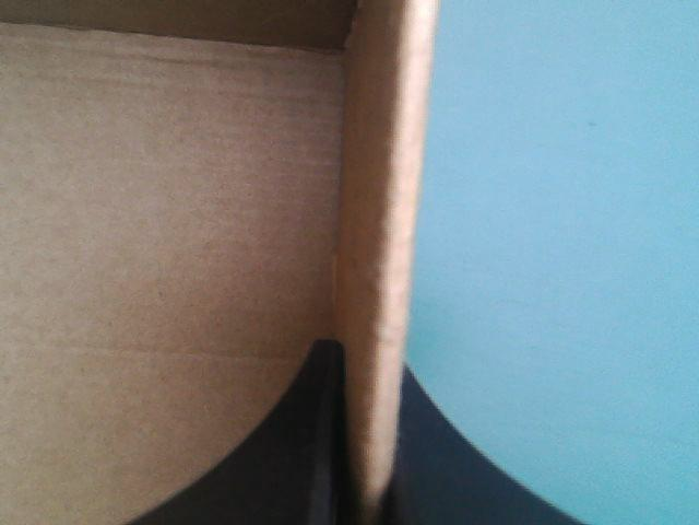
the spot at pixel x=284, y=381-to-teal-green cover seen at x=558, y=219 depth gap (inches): 1.6
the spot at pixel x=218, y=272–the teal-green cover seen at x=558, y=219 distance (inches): 4.6
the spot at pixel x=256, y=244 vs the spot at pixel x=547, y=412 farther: spot at pixel x=547, y=412
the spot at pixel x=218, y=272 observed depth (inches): 5.6
